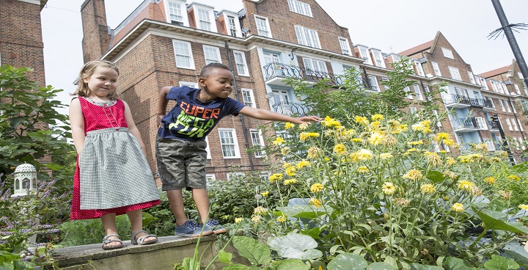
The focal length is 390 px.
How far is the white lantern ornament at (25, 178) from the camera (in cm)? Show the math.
Endpoints: (23, 163), (23, 196)
Actual size ≈ 25.3 cm
Size in pixels = 196 - 163 = 33 px
Depth = focal length · actual size / size in pixels = 390 · 25.3 / 33 = 299.0 cm
